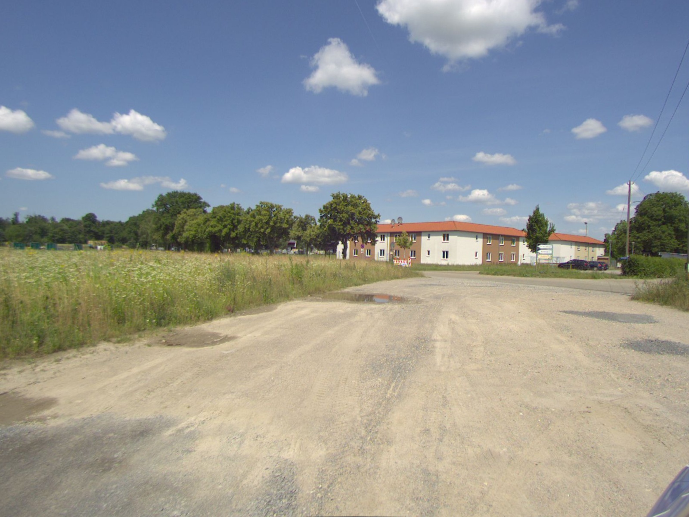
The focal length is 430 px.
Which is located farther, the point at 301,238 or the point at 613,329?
the point at 301,238

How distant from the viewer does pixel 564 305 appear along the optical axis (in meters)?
12.3

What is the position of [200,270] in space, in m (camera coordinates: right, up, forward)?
(-4.25, -0.33, 12.81)

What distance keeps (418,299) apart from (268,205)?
67.7m

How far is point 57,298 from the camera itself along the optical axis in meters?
7.63

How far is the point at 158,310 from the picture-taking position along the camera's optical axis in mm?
8466

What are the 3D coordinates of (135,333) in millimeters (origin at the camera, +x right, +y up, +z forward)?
(-3582, -1228, 7448)

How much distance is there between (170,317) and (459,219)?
226 ft

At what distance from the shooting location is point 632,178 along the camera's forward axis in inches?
1629

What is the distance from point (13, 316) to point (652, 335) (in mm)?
10507

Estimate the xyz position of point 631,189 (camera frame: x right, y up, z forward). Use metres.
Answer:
(28.41, 6.59, 41.49)

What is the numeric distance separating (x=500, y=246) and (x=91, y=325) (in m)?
75.4

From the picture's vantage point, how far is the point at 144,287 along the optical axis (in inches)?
360

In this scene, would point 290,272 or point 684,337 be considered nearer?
point 684,337

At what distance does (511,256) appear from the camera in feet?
254

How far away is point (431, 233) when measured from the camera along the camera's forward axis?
236ft

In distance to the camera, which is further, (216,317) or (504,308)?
(504,308)

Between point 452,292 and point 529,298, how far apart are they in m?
3.25

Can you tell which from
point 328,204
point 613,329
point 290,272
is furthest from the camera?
point 328,204

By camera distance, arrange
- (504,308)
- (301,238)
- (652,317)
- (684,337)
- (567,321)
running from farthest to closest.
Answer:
1. (301,238)
2. (504,308)
3. (652,317)
4. (567,321)
5. (684,337)

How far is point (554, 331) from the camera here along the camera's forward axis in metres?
8.15

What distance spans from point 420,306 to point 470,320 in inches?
111

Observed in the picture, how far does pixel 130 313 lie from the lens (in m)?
8.08
